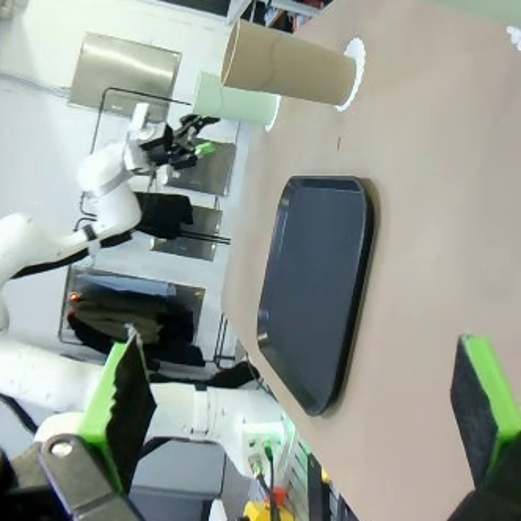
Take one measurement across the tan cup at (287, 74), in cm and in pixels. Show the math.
Real span ≈ 7.1 cm
Opposite edges: (283, 95), (297, 38)
Span in pixels = √((297 − 283)² + (95 − 38)²) = 59 px
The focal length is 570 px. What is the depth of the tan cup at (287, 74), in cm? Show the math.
Distance = focal length × real span / span in pixels = 570 × 7.1 / 59 = 68.6 cm
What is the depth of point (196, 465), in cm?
466.1
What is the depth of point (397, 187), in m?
0.532
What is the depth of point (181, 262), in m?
4.405
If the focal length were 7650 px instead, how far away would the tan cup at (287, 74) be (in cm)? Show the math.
Distance = focal length × real span / span in pixels = 7650 × 7.1 / 59 = 920.6 cm
